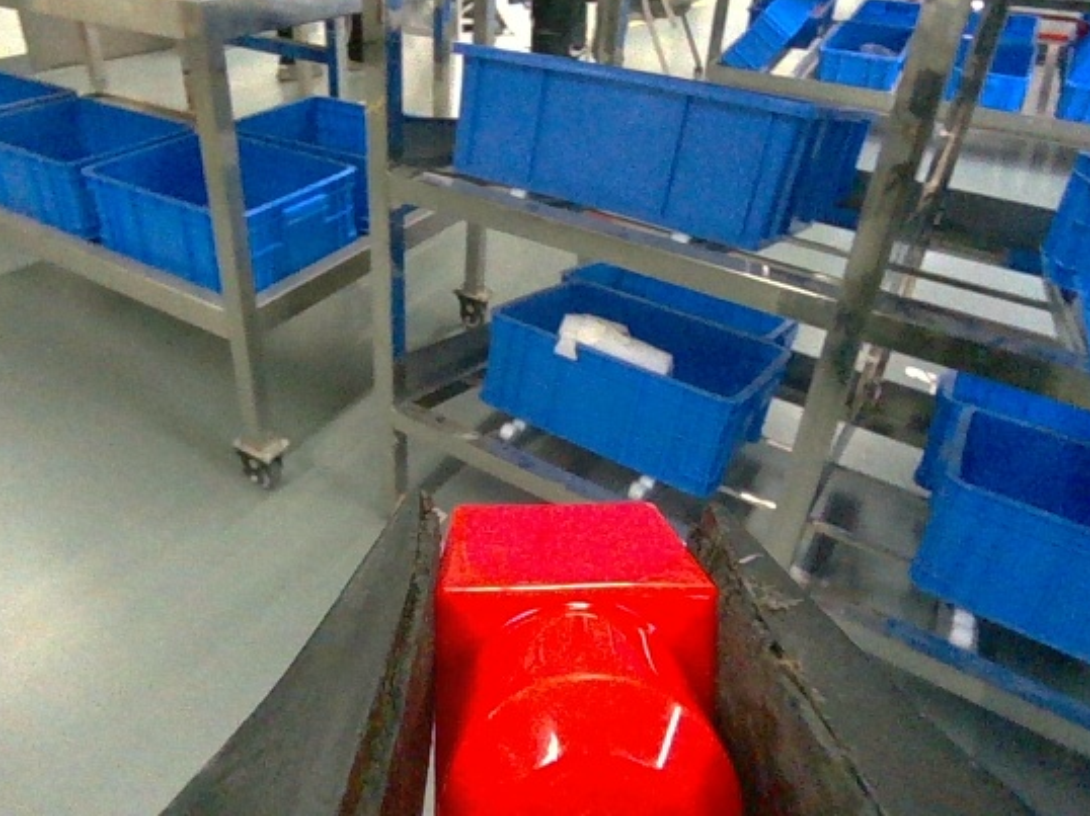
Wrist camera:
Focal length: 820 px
Width across the ribbed crate located at (x=677, y=426), please. Round it.
Answer:
Approximately 17 inches.
